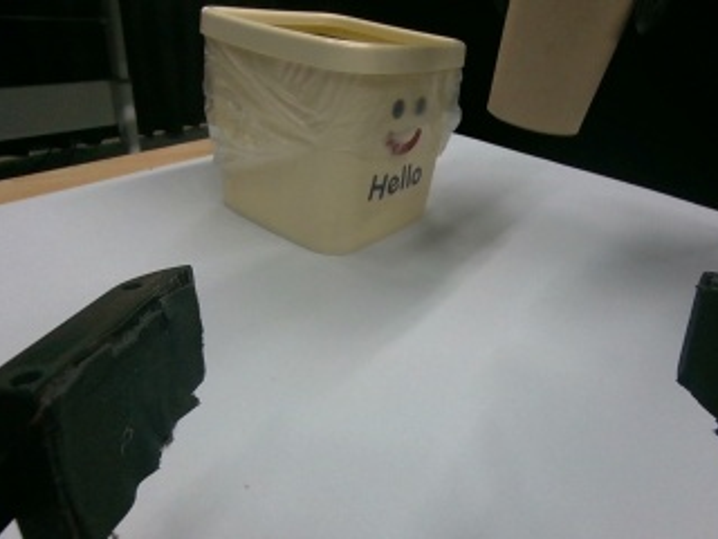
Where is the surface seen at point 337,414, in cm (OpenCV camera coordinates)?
(-1.0, 7.1, 23.9)

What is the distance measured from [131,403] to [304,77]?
28.2 centimetres

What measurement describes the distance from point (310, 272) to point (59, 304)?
0.495 ft

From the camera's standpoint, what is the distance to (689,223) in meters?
0.504

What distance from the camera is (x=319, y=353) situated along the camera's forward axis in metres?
0.276

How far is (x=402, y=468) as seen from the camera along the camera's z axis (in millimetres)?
214

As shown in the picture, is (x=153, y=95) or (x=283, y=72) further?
(x=153, y=95)

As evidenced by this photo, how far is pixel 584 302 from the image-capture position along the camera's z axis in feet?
1.142

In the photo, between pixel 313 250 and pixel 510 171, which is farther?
pixel 510 171

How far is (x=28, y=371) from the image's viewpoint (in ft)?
0.200

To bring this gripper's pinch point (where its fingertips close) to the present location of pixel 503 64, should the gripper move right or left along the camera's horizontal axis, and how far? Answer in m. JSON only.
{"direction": "right", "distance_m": 0.059}

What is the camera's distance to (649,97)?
2.059ft

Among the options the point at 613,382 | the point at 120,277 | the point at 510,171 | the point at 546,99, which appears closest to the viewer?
the point at 546,99

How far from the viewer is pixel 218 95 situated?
367 mm

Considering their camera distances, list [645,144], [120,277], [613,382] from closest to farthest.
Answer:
[613,382] < [120,277] < [645,144]

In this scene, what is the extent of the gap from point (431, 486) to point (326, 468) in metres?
0.046

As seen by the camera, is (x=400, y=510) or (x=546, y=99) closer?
(x=400, y=510)

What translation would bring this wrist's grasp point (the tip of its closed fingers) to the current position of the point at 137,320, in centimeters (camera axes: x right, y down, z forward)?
(-5.1, 0.0, -3.7)

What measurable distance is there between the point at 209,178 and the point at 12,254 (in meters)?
0.184

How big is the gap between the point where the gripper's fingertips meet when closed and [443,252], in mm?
287

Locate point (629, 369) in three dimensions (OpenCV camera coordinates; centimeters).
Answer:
(16.5, 6.1, 28.5)

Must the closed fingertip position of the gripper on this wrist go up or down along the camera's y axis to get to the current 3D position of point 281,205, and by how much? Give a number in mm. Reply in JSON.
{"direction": "up", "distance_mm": 56}

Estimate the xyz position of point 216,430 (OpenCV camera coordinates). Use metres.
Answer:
(-0.064, 0.073, 0.225)

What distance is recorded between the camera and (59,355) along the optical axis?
64 mm

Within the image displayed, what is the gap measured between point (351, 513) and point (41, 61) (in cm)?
176.9

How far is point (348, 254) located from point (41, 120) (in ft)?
4.596

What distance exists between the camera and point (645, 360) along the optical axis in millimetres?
293
